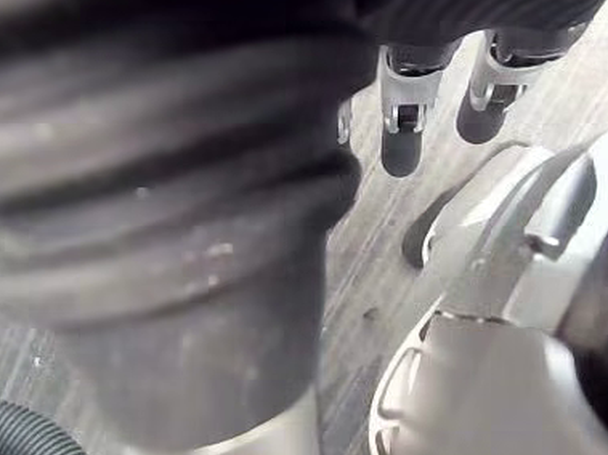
How much further away from here is the spot at (387, 326) than the spot at (61, 257)? (in mm)
=> 532 millimetres
what depth is the spot at (186, 66) at
(in mm)
=> 52 millimetres
How far from the camera would you say the spot at (15, 237) is? (in mm)
=> 53 millimetres
Compute the norm of the vector from the spot at (387, 326) to the spot at (186, 66). (in mm)
=> 561 millimetres
Need depth of the spot at (316, 141) from the camera. (in mm)
=> 62 millimetres
Guess how far the spot at (4, 4) is from the lens. (in mm)
=> 44 millimetres
